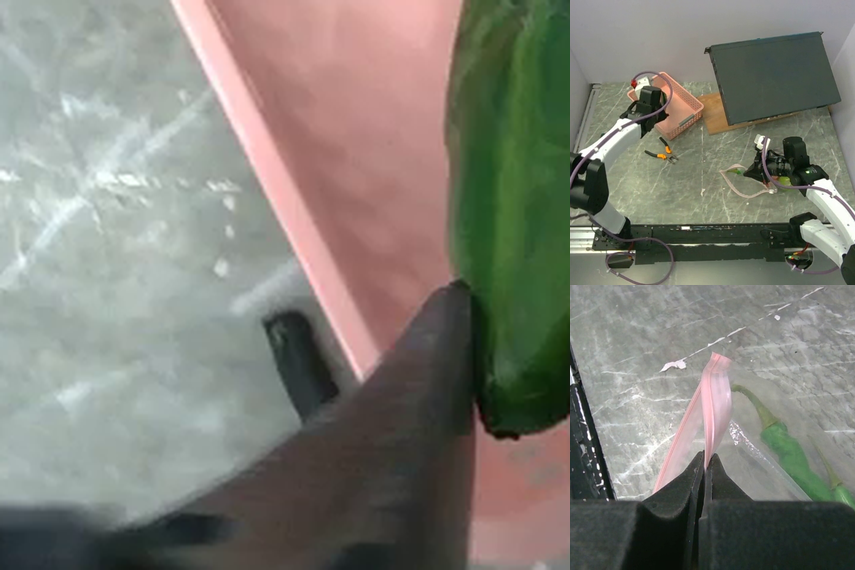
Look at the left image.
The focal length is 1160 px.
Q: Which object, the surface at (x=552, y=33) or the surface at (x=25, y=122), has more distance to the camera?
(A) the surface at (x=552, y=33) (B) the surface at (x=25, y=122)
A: (B) the surface at (x=25, y=122)
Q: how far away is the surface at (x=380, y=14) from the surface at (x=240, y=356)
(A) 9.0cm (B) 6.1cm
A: (A) 9.0cm
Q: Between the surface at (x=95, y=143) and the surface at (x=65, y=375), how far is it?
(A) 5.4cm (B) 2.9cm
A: (A) 5.4cm
